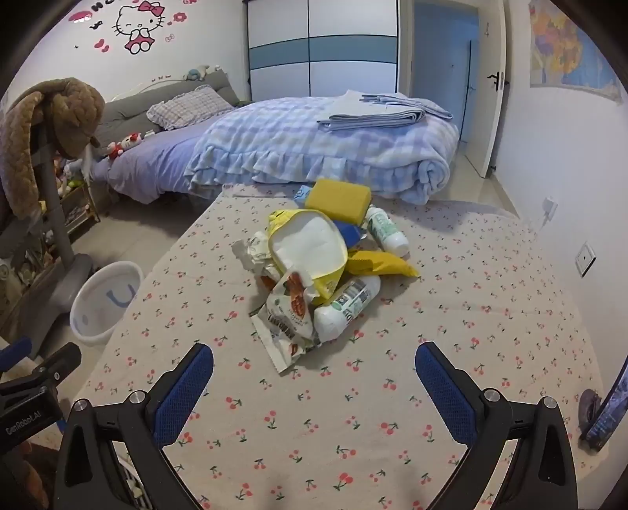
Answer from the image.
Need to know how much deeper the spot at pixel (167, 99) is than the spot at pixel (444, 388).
45.7 inches
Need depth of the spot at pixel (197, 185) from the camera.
24.3 inches
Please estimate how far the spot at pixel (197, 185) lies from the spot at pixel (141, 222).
30.4 inches
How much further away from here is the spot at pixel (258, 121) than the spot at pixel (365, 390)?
11.3 inches
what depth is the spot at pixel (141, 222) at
42.0 inches
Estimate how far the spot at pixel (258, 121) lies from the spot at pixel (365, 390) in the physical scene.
23.8 inches
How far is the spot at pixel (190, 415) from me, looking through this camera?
7.5 inches
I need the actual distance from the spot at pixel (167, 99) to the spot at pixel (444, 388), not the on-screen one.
87.0 inches
